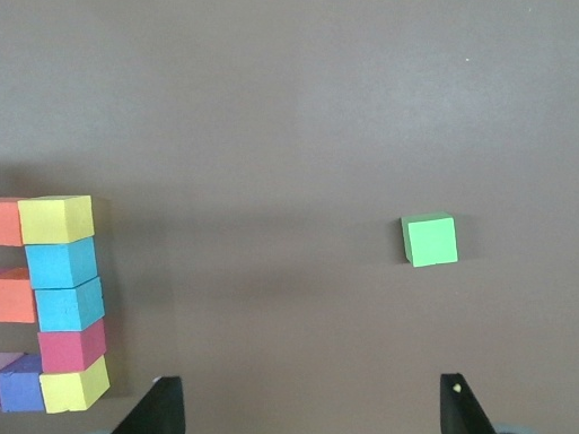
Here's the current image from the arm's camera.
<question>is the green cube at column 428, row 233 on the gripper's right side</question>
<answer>yes</answer>
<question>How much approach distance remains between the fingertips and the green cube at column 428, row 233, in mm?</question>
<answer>Roughly 402 mm ahead of the tips.</answer>
